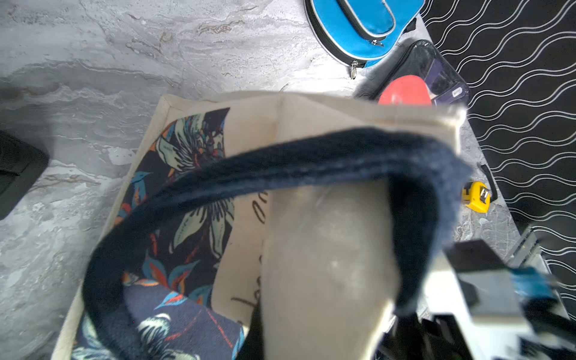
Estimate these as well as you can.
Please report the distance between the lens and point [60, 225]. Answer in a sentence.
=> Relative to the camera, point [60, 225] sits at a depth of 21.3 cm.
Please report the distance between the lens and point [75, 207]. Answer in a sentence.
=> Relative to the camera, point [75, 207] sits at a depth of 21.9 cm.
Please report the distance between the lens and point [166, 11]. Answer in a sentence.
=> Relative to the camera, point [166, 11] sits at a depth of 28.0 cm.
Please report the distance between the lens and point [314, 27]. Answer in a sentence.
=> Relative to the camera, point [314, 27] sits at a depth of 35.2 cm.
